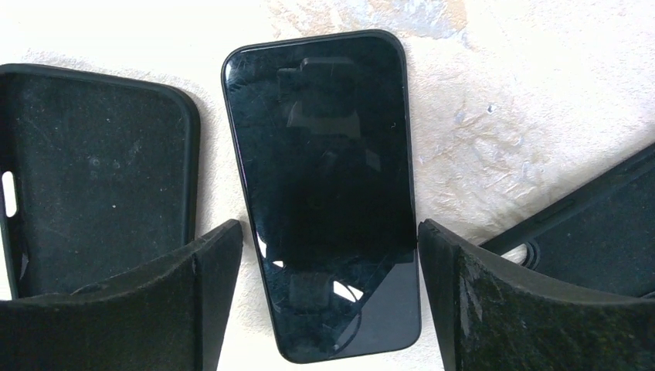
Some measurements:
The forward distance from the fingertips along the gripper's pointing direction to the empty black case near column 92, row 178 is 1.0 centimeters.
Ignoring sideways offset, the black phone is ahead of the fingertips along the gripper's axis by 0.7 centimeters.
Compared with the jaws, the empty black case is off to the left.
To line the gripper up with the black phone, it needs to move 0.2 centimeters left.
